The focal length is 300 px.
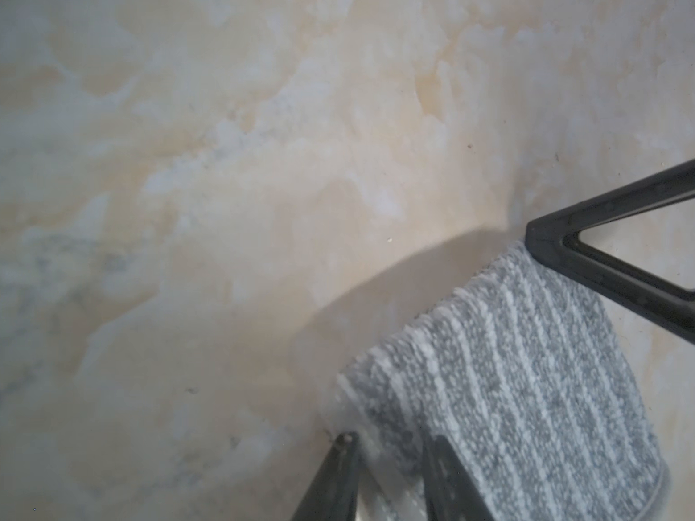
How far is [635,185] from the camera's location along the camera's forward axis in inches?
3.50

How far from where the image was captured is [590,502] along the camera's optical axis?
0.396ft

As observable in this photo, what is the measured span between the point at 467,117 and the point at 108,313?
143 mm

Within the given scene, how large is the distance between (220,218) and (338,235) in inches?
1.45

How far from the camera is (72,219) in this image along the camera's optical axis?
0.272ft

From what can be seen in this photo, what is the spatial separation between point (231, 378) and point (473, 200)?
0.112 meters

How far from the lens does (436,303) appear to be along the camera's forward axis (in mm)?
114

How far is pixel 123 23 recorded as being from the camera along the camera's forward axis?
0.297 ft

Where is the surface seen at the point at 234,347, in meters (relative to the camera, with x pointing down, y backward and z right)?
(0.024, -0.092, -0.033)

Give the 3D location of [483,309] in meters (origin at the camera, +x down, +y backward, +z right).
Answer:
(0.018, -0.111, 0.053)

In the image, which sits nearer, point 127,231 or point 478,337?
point 127,231

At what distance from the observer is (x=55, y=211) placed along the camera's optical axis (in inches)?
3.23

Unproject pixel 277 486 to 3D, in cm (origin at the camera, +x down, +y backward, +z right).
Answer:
(6.4, -9.2, -2.1)

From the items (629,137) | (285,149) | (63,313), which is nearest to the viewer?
(63,313)

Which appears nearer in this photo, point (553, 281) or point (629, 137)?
point (553, 281)

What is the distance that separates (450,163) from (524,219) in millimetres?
48

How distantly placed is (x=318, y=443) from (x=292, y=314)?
0.040 m

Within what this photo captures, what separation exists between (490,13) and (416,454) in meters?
0.185

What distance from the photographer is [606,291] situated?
9.6cm

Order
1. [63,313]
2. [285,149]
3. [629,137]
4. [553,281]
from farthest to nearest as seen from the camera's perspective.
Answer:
[629,137] > [553,281] > [285,149] > [63,313]

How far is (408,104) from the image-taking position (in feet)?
0.393

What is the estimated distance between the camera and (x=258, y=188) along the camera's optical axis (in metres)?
0.098

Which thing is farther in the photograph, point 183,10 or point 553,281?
point 553,281
